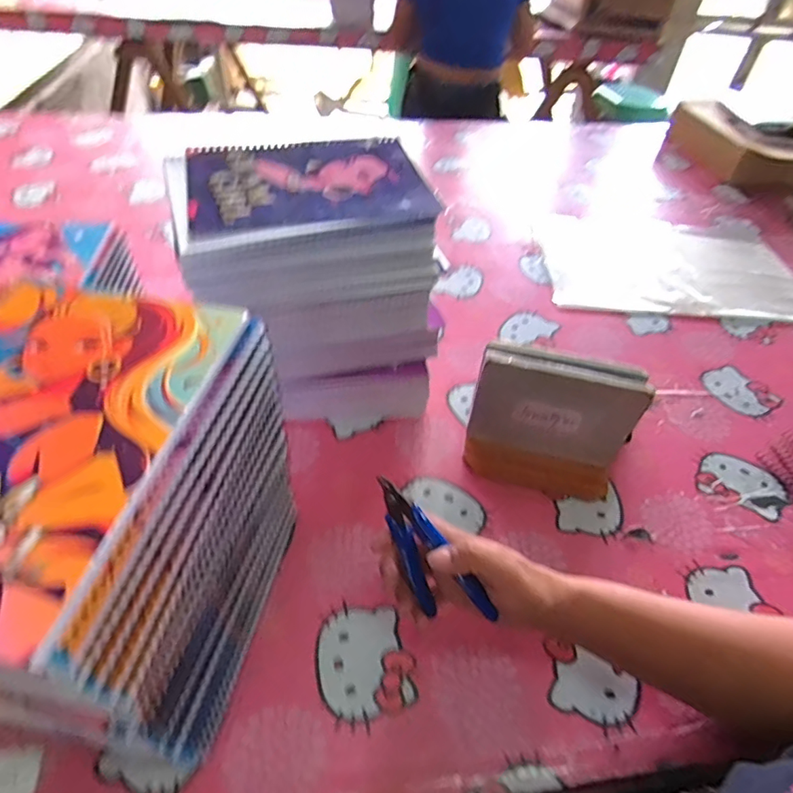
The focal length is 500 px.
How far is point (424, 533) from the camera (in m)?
0.35
